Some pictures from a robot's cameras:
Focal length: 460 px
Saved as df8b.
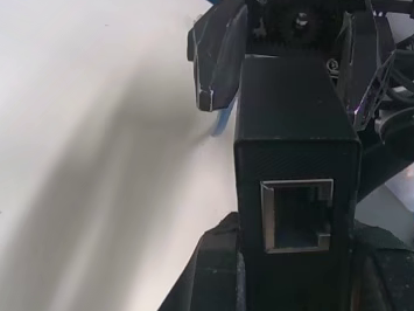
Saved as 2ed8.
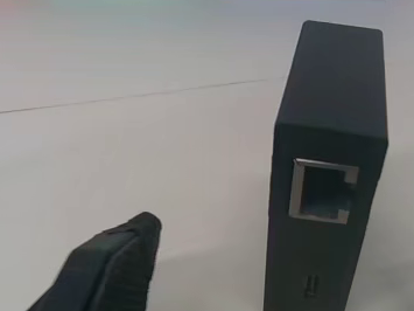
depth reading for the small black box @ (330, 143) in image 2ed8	0.083 meters.
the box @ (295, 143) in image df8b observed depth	0.075 meters.
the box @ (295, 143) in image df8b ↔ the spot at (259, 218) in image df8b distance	0.014 meters.
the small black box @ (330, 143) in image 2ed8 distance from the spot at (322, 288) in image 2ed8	0.035 meters.
